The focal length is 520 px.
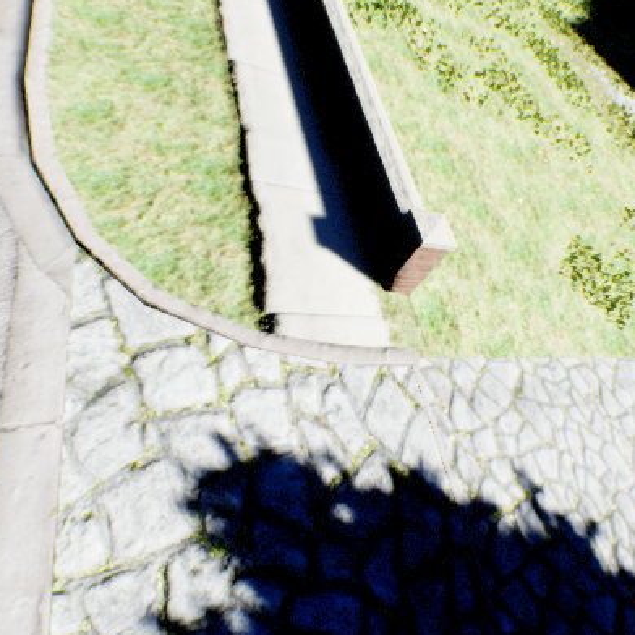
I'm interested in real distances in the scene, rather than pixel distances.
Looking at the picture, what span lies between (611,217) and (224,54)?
7.50m

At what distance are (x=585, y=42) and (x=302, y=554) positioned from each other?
18.3 meters

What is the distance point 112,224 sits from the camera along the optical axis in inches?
188

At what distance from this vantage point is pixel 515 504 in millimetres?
4926

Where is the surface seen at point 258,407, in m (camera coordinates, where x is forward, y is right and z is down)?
(4.40, -0.46, 0.74)

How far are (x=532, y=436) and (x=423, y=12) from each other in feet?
32.2

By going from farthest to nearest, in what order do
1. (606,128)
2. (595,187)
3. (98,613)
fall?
(606,128) → (595,187) → (98,613)

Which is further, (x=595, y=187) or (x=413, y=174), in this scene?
(x=595, y=187)

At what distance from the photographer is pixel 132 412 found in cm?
403

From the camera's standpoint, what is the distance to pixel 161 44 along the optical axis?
6.46 metres

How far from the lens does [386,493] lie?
4.44 m

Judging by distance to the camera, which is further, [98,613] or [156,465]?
[156,465]

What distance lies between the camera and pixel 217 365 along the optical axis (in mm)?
4485

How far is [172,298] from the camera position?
460 cm

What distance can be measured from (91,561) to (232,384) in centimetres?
154

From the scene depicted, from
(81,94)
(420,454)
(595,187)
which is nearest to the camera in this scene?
(420,454)

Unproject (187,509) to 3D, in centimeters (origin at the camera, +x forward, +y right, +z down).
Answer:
(380, -88, 134)

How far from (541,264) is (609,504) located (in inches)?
139

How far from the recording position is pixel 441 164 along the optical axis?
7855mm

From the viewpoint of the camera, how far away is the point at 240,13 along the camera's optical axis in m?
7.63

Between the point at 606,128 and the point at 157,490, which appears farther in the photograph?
the point at 606,128

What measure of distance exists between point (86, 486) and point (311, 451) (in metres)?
1.63

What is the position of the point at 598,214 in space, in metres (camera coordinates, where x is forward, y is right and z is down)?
(9.23, 5.36, -1.96)
